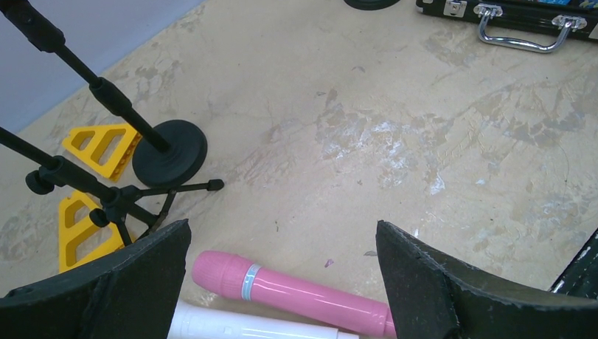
Query: Taking depth into account, what's the distance between the spot at [357, 323] and the spot at [510, 295]? Reply in plain English.
Result: It's about 25.4 cm.
Query: How far is the spot at [510, 295] from where the picture was taken? Reply in plain English.
Result: Estimated at 6.4 cm.
Query: Please determine how far apart the spot at [176, 15] and the spot at [248, 18] are. Reply in plain English.
Result: I get 16.1 cm.
Query: How far is the spot at [371, 190] to the spot at [396, 137]? Reply in plain English.
Result: Estimated: 8.1 cm.
Query: does the spot at [248, 18] sit further than 90 cm away from the lens
Return a boolean.
Result: false
Query: How far into the scene is the spot at [176, 15], counting from the camera? Reply in plain English.
Result: It's roughly 62.6 cm from the lens.
